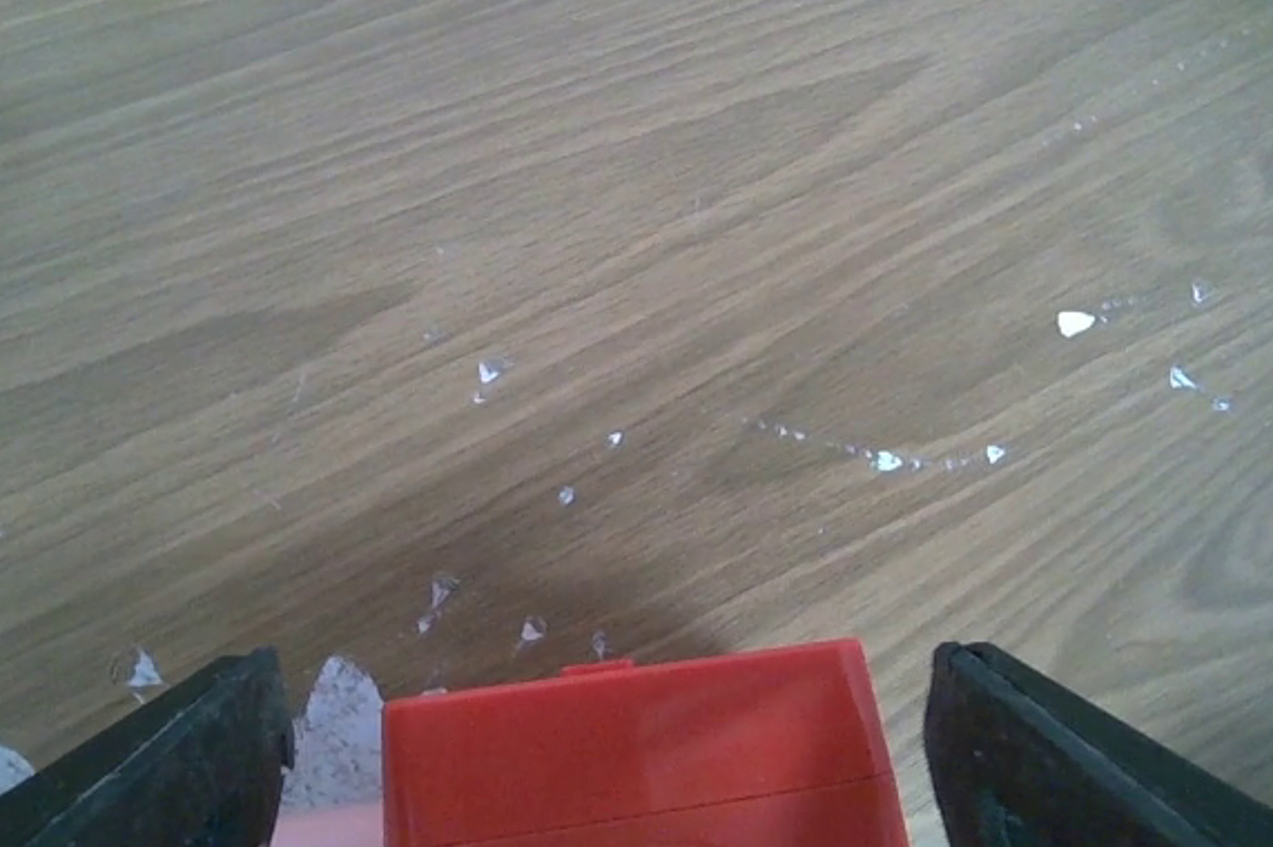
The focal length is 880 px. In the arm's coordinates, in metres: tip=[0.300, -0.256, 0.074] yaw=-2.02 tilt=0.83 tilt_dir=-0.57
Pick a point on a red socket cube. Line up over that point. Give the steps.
Red socket cube: at (636, 785)
Where the gripper would land: (603, 707)
Gap right in the picture ≈ 0.004 m
Gap up in the picture ≈ -0.008 m
Picture right, in the arm's axes = (cos(yaw), sin(yaw)) = (cos(-2.02), sin(-2.02)) = (-0.434, -0.901)
Picture up, in the arm's axes = (-sin(yaw), cos(yaw)) = (0.901, -0.434)
Move = gap right · picture right + gap up · picture up = 0.004 · (-0.434, -0.901) + (-0.008) · (0.901, -0.434) = (-0.009, 0.000) m
New position = tip + move = (0.300, -0.256) + (-0.009, 0.000) = (0.291, -0.256) m
Length of the move = √((-0.009)² + 0.000²) = 0.009 m
Lined up before the move (within 0.02 m)? 0.009 < 0.02, so yes
